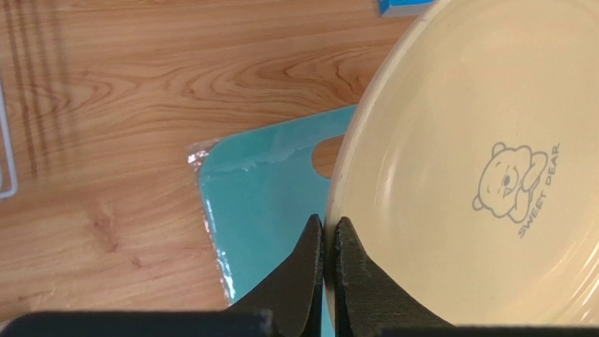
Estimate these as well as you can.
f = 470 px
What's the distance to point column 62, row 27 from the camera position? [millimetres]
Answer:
About 339 mm.
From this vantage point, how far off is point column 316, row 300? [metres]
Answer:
About 0.082 m.
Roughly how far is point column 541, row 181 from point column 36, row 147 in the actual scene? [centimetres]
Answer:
About 31.6 cm.
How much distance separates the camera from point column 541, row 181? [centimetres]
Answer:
About 19.0 cm.
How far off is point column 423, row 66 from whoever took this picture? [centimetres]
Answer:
About 14.3 cm.
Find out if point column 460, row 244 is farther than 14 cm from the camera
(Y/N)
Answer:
Y.
